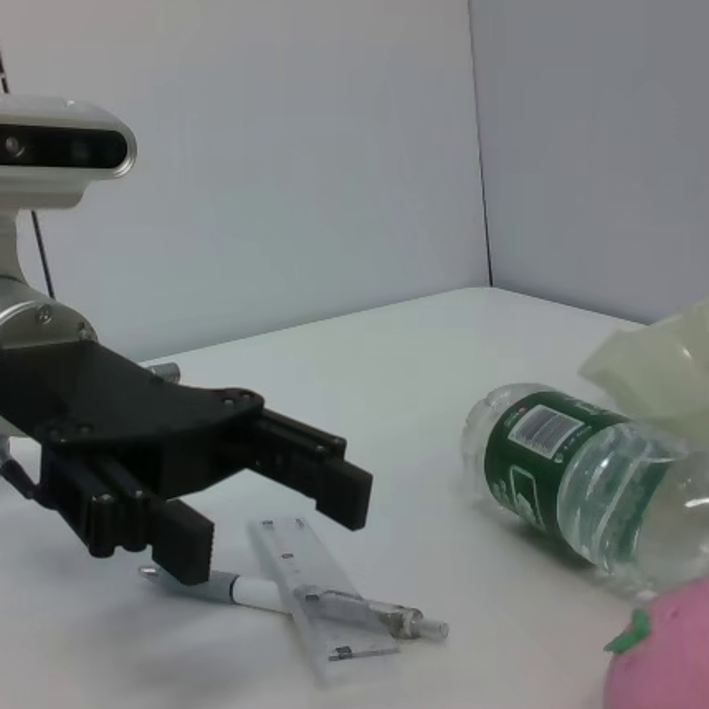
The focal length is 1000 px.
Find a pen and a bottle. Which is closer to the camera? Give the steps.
Pen: at (228, 589), depth ≈ 43.6 cm
Bottle: at (613, 486), depth ≈ 38.6 cm
Compare the depths: 38.6 < 43.6
Closer: bottle
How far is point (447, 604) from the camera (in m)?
0.41
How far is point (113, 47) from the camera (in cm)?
78.7
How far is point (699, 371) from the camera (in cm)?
53.4
